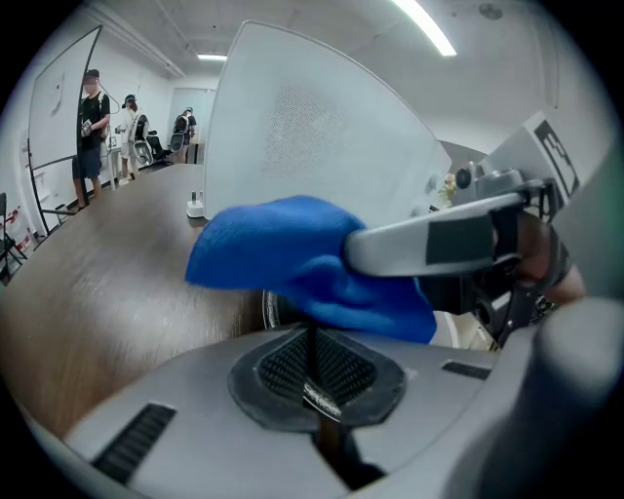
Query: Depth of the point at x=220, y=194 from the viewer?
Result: 15.5 cm
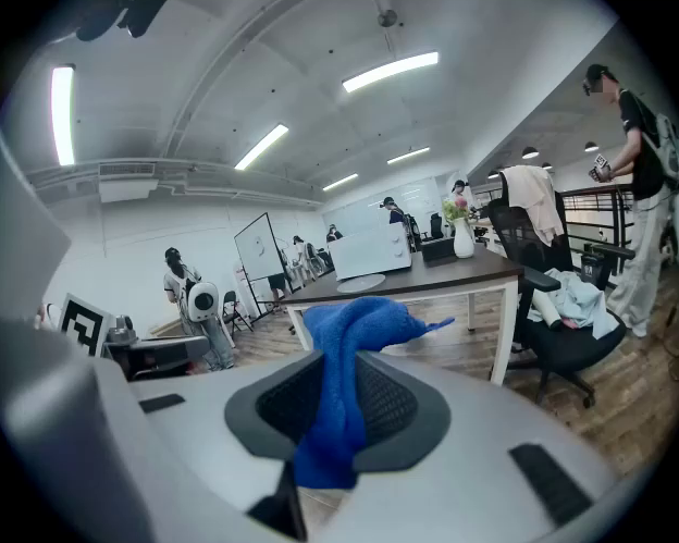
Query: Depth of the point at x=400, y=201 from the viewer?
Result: 514.0 cm
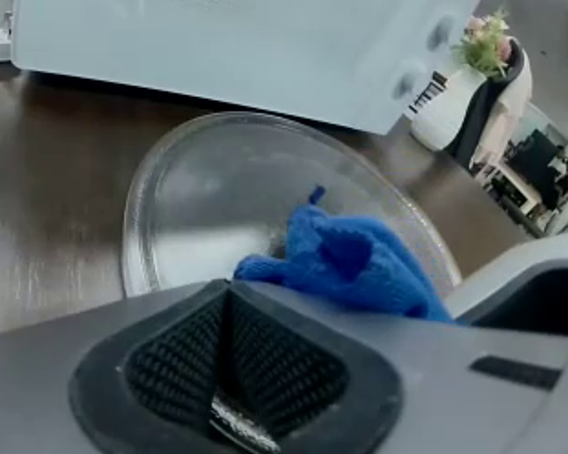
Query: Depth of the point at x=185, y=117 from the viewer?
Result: 19.7 cm
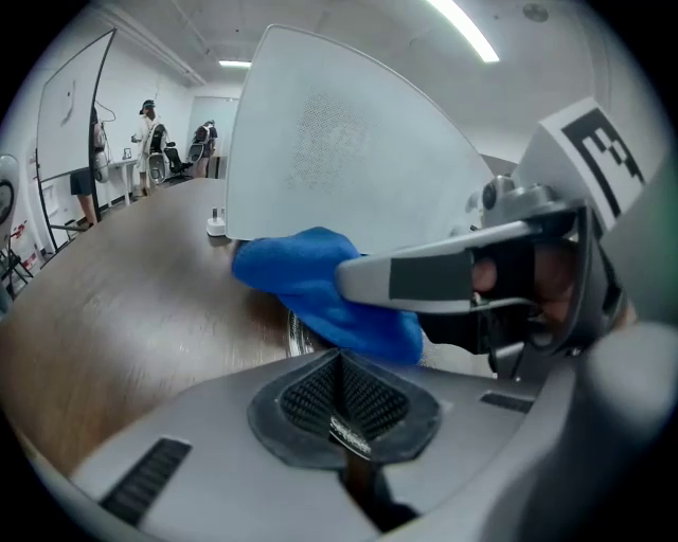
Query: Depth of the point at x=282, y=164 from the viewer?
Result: 14.1 cm
